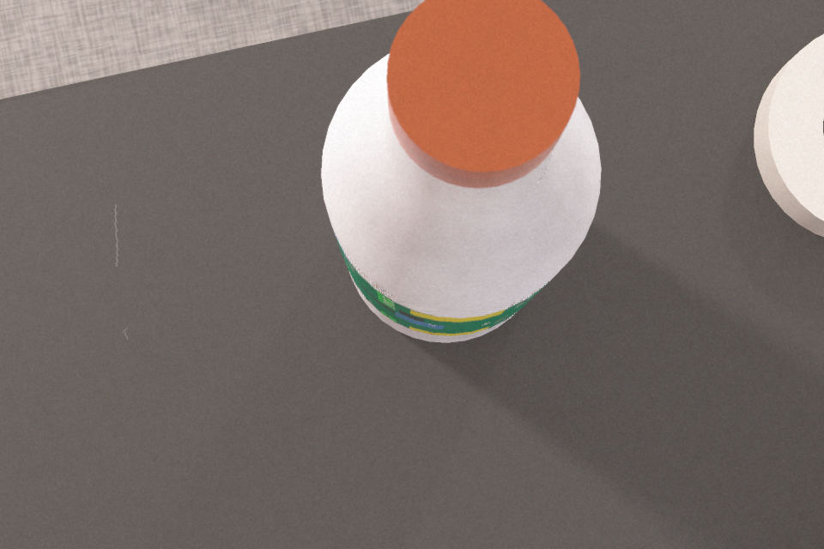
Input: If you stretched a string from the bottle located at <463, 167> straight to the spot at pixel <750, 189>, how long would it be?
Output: 252 millimeters or so.
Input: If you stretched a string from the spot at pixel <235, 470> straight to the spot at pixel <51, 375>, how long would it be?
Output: 62 millimeters or so.
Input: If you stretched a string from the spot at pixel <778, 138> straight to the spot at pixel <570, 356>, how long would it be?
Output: 89 millimeters or so.
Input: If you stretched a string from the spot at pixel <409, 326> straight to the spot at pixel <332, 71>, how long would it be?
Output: 98 millimeters or so.
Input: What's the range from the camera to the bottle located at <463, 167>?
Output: Approximately 239 millimeters.
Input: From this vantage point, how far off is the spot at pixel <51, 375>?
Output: Maybe 466 millimeters.
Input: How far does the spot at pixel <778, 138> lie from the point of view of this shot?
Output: 454 millimeters from the camera.
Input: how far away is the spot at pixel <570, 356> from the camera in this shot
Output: The camera is 467 millimeters from the spot at pixel <570, 356>.
